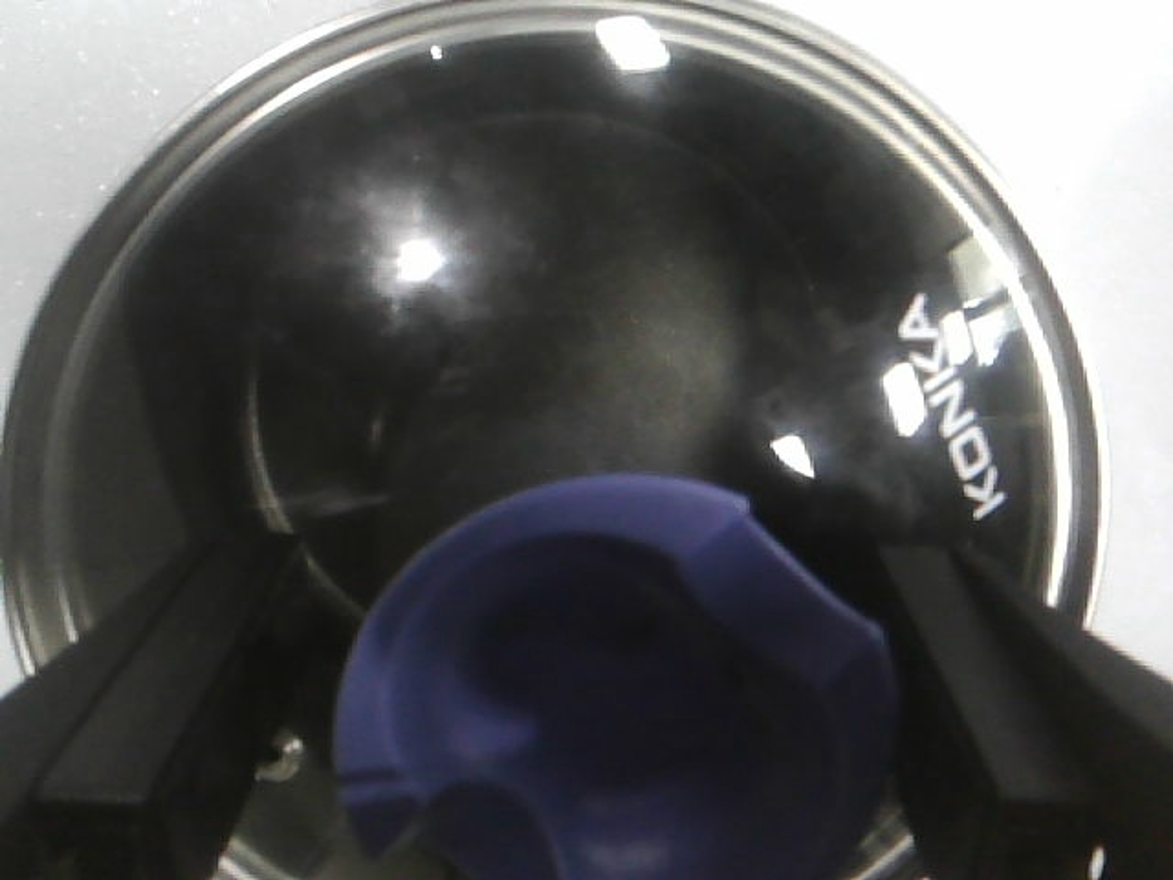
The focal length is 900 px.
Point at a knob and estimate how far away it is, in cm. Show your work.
Location: (624, 688)
Opposite edges: (343, 677), (893, 677)
Size in pixels = 893 - 343 = 550 px
True size ≈ 5.8 cm
Distance from the camera = focal length · true size / size in pixels = 900 · 5.8 / 550 = 9.5 cm
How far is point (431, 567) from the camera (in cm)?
9.2
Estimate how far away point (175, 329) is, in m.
0.166
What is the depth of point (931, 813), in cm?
8.5
